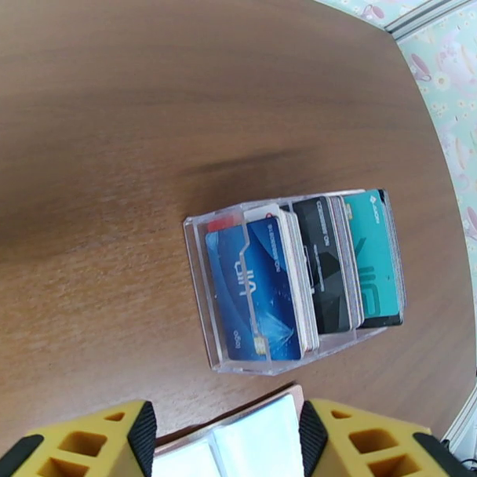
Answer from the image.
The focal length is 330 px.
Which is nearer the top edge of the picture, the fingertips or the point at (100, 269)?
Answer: The point at (100, 269) is nearer the top of the picture than the fingertips.
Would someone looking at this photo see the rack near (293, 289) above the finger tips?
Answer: Yes.
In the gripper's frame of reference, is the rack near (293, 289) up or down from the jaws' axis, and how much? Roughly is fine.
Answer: Go 2 cm down.
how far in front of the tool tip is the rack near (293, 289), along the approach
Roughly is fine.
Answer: The rack near (293, 289) is 9 cm ahead.
